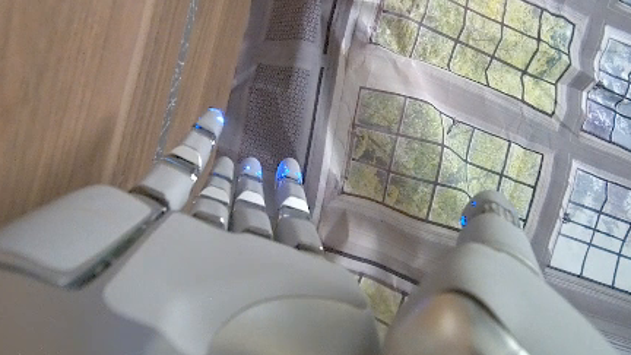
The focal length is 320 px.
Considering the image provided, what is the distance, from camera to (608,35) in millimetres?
601

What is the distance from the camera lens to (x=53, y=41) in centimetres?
13.2

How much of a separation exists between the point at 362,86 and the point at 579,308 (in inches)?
20.78

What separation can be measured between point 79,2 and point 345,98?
1.355ft

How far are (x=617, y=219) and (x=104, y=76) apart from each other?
0.792 m

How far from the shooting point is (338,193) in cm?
55.5

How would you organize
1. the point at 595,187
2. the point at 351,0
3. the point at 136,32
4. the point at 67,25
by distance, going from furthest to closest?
the point at 595,187 → the point at 351,0 → the point at 136,32 → the point at 67,25

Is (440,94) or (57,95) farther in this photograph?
(440,94)

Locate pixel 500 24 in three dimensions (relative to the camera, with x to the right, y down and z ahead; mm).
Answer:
(300, -234, 547)

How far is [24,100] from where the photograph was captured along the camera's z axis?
124mm

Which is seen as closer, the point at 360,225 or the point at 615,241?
the point at 360,225

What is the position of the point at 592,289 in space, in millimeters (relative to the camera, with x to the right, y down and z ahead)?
(481, 180, 624)

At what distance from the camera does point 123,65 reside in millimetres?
192

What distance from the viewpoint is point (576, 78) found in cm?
59.3

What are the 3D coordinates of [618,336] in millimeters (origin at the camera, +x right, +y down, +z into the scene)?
(535, 259, 642)

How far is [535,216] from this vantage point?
586 mm

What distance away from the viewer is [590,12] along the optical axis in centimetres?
59.2

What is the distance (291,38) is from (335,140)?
0.170 m

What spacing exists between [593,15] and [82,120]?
30.68 inches

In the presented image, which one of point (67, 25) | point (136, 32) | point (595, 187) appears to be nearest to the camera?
point (67, 25)

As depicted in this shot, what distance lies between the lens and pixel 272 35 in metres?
0.534

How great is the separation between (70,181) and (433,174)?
457mm
